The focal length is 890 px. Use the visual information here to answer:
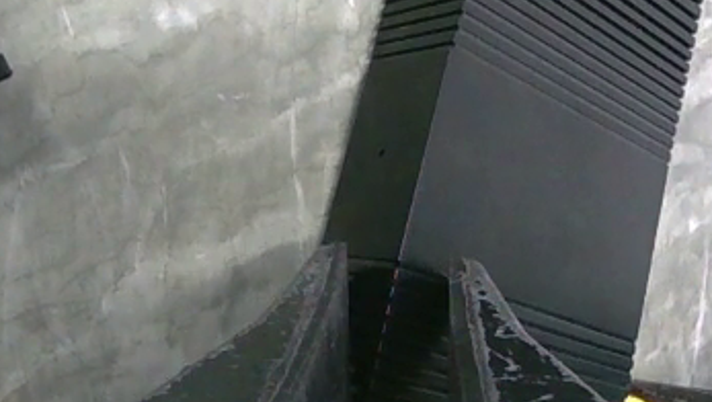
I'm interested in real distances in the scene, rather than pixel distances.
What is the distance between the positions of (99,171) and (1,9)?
0.093ft

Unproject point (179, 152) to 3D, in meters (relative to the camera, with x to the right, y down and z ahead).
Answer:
(-0.029, -0.008, 0.153)

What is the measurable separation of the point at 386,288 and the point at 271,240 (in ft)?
0.14

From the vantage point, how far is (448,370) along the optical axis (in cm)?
9.5

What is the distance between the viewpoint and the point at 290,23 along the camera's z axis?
0.16 m

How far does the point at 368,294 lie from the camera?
12.2cm

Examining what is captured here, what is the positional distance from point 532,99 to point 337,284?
5.9cm

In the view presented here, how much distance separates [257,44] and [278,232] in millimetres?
34

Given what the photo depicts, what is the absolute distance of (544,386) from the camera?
88 millimetres

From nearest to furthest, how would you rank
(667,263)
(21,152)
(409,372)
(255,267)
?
(409,372) < (21,152) < (255,267) < (667,263)

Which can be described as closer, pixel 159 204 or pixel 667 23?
pixel 159 204

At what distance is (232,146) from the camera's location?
6.23 inches

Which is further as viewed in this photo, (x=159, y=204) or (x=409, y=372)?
(x=159, y=204)

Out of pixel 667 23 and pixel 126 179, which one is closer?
pixel 126 179

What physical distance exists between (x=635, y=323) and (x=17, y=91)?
12.4cm

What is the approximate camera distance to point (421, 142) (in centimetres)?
15.1

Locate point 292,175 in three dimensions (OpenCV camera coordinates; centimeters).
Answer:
(-1.1, -0.5, 16.5)

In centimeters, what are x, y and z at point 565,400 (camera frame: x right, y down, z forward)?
(2.0, 1.9, 8.4)

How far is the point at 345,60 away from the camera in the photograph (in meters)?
0.17

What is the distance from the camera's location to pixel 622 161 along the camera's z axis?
17.7 centimetres

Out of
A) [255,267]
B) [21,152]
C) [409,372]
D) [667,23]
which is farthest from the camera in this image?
[667,23]

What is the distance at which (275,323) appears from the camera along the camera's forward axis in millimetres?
111

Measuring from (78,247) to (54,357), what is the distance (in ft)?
0.06
